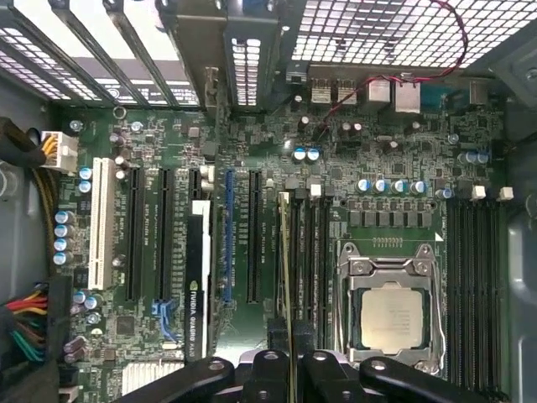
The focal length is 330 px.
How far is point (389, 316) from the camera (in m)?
0.228
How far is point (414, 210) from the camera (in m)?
0.239
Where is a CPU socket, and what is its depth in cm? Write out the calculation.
Location: (388, 295)
Opposite edges: (337, 306), (440, 309)
Apparent span = √((440 - 337)² + (309 - 306)²) = 103 px
Actual span ≈ 7.4 cm
Distance from the camera = focal length × actual span / apparent span = 330 × 7.4 / 103 = 23.7 cm
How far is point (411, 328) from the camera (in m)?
0.228
